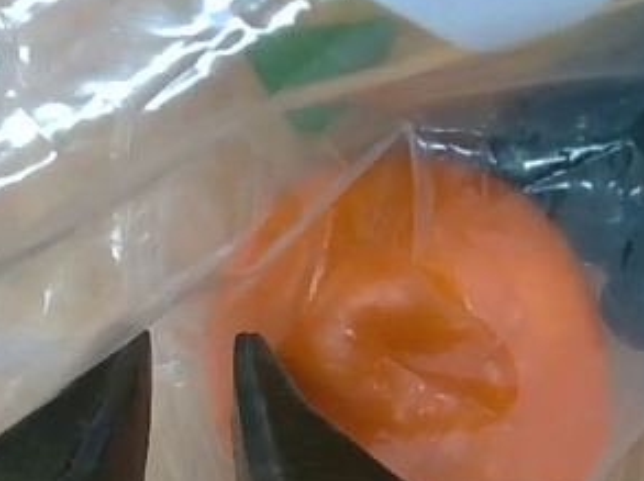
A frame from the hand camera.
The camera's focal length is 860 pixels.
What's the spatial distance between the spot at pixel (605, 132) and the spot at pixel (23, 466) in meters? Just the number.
0.130

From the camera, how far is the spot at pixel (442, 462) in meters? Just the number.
0.153

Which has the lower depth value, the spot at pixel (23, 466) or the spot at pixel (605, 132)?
spot at pixel (23, 466)

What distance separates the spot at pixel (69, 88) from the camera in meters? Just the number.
0.197

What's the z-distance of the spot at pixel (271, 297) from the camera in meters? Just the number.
0.159

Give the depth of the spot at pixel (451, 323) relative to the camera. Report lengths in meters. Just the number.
0.153

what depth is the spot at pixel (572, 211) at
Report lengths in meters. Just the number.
0.172

